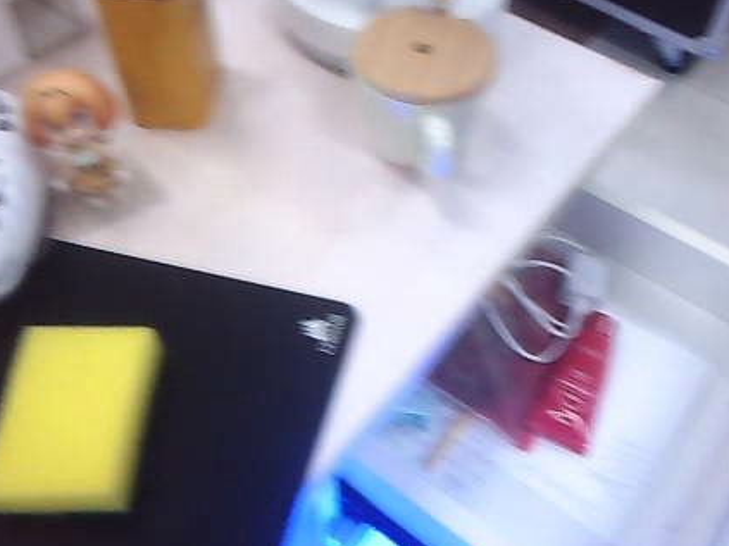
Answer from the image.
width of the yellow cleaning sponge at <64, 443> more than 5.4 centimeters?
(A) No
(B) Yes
(B) Yes
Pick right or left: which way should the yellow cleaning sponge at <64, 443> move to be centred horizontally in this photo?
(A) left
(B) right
(B) right
